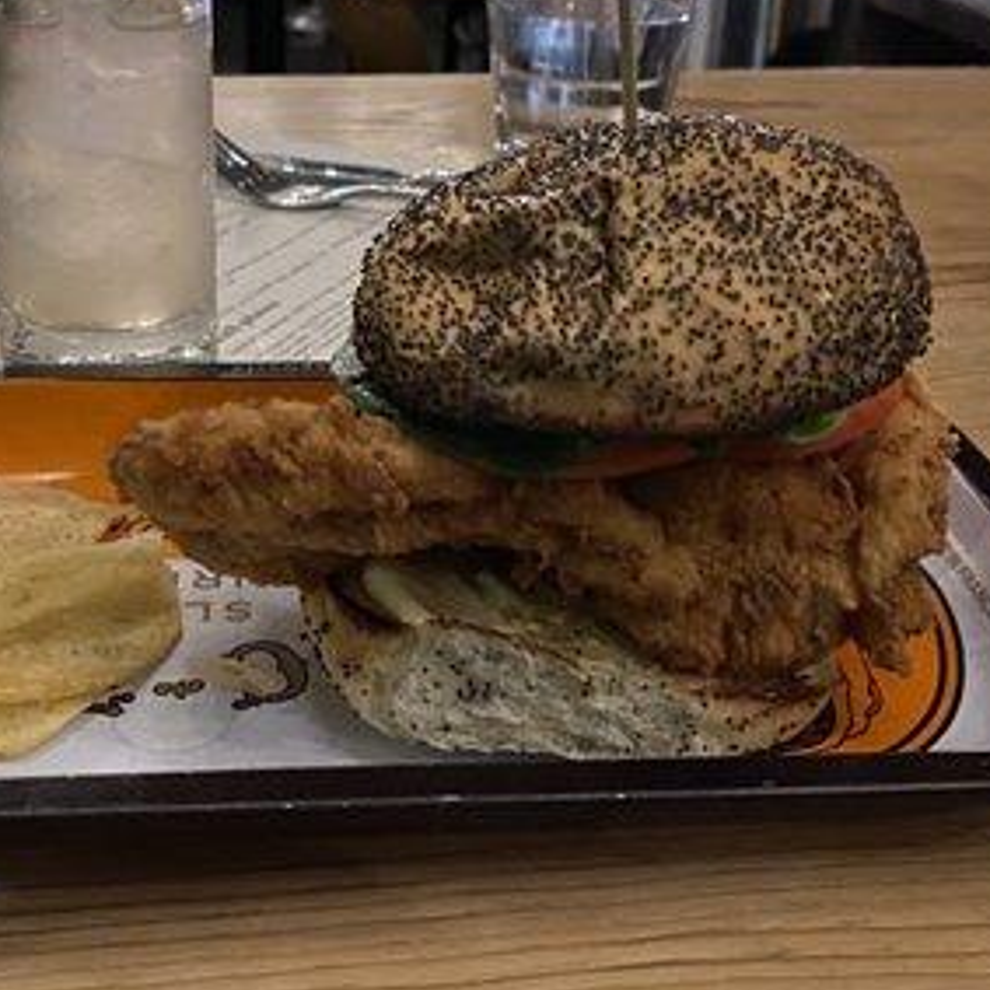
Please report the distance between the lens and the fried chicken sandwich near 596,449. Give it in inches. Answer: 15.3 inches
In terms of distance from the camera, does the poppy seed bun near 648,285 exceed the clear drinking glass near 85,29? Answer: nope
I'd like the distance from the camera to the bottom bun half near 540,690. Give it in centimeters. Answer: 39.0 centimeters
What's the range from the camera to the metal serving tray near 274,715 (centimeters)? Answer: 40.9 centimeters
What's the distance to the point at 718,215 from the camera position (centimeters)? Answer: 39.6 centimeters
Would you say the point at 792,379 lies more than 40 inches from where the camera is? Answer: nope
